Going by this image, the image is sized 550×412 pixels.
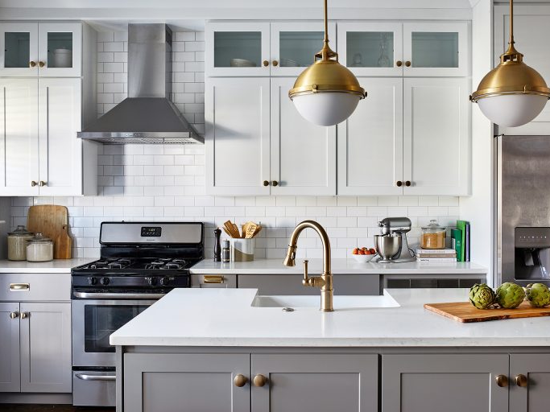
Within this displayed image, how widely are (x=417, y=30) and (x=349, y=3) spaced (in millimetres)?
552

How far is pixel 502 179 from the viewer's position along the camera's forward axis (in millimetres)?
3871

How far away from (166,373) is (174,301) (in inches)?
24.4

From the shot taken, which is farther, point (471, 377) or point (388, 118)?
point (388, 118)

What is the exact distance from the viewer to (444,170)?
4.38 meters

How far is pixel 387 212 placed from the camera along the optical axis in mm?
4786

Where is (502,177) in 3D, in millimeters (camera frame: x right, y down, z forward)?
(1521, -191, 3869)

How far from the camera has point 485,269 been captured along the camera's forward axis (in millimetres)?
4057

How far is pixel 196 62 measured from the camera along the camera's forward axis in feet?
15.6

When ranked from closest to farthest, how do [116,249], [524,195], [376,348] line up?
[376,348] → [524,195] → [116,249]

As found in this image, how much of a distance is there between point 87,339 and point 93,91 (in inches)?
76.7

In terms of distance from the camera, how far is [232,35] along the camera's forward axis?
4418mm

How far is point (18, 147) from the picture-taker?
4422 mm

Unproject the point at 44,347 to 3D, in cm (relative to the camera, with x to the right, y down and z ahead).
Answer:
(-162, 100, 412)

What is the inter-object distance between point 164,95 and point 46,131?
3.04ft

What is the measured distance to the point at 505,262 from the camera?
3.88 metres

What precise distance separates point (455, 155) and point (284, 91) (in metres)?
1.37

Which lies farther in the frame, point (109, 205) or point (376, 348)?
point (109, 205)

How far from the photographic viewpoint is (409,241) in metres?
4.79

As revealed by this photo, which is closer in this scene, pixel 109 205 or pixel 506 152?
pixel 506 152

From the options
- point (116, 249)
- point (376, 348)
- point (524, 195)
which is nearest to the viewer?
point (376, 348)

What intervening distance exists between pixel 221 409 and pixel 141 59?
10.1ft

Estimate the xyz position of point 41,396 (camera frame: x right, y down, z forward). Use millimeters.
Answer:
(-1684, 1373, 4219)
